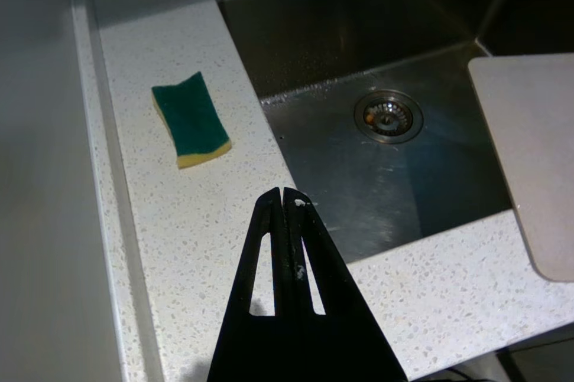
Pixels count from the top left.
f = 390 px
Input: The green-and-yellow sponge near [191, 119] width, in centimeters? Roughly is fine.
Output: ~5 cm
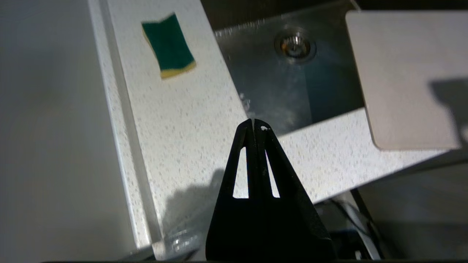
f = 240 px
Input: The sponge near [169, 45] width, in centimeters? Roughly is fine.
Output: ~5 cm
